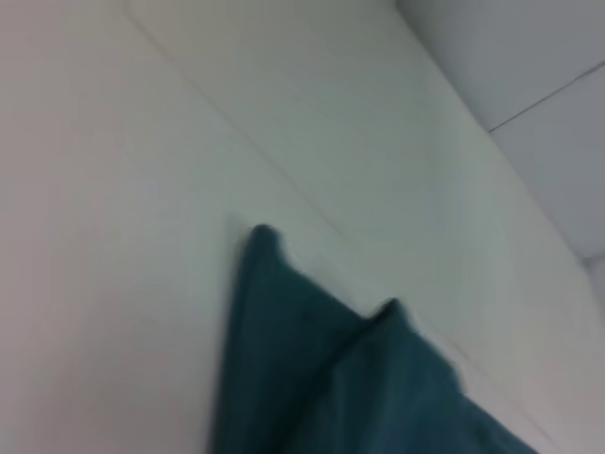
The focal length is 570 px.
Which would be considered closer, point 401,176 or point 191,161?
point 191,161

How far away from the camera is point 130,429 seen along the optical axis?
0.178 m

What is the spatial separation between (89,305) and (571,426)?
509mm

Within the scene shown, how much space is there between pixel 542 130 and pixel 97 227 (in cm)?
87.4

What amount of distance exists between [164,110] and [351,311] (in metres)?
0.142

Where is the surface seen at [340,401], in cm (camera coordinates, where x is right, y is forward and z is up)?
(1.8, 23.5, -6.9)

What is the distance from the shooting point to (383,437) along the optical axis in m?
0.259

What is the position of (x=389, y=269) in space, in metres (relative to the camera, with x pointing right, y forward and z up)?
(0.063, 0.387, -0.025)

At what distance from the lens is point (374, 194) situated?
429 mm

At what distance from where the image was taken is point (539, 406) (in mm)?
496

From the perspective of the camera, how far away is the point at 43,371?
0.164m

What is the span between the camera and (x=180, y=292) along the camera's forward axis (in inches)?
8.73

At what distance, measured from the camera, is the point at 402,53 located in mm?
717

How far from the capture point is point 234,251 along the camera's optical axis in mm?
262

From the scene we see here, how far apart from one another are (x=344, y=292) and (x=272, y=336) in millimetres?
84

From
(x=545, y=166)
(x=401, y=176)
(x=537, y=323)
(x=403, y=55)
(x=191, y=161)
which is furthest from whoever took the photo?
(x=545, y=166)

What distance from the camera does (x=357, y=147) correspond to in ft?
1.462

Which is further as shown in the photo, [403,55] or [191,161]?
[403,55]

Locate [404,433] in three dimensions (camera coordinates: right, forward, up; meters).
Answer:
(0.053, 0.283, -0.099)

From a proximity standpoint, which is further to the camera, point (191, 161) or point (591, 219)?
point (591, 219)

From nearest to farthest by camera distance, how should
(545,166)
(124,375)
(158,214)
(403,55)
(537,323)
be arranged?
(124,375) → (158,214) → (537,323) → (403,55) → (545,166)

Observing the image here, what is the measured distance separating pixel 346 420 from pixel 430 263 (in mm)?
241

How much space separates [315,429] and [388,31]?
0.593 meters
